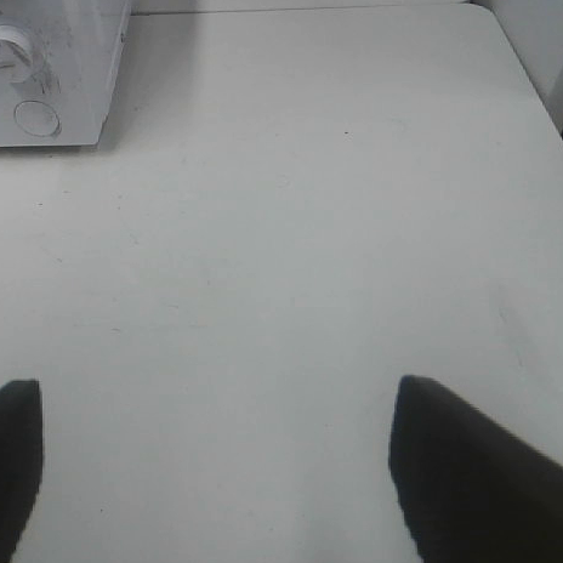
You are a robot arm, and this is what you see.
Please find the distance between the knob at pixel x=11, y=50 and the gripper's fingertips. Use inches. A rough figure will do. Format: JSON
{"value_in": 15}
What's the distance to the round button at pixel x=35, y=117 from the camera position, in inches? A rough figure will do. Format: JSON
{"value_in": 20}
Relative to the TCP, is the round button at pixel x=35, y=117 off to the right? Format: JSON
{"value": false}
